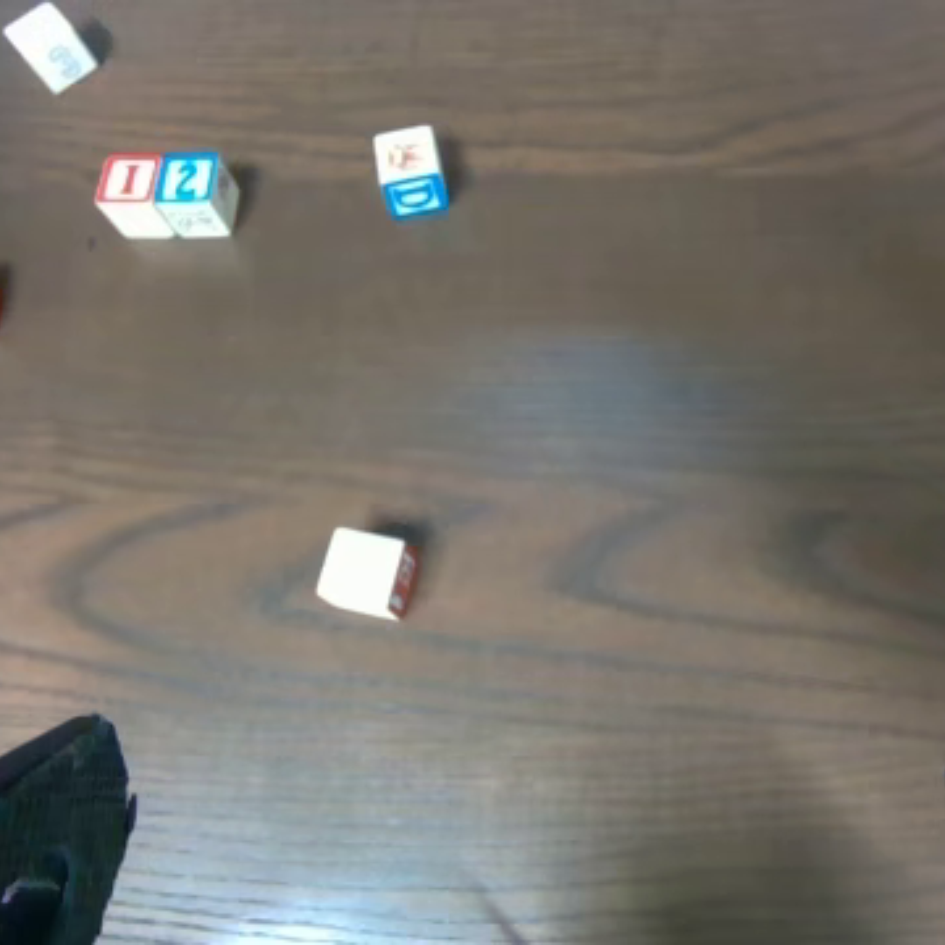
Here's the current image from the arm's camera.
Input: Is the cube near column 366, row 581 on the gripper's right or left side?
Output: Left
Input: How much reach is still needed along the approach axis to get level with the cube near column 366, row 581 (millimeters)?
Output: 229 mm
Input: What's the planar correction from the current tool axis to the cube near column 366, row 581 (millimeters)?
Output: Left 67 mm, down 117 mm
